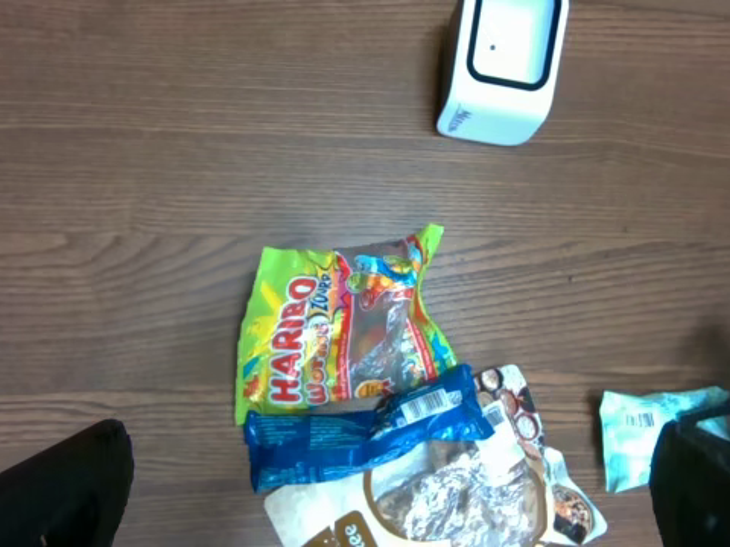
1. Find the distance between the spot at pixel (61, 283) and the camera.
0.389 metres
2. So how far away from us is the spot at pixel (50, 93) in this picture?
0.409 metres
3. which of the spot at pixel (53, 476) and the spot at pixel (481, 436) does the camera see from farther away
the spot at pixel (481, 436)
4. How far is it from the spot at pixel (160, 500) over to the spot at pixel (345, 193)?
0.283 metres
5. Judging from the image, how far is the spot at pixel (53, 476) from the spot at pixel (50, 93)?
0.433 metres
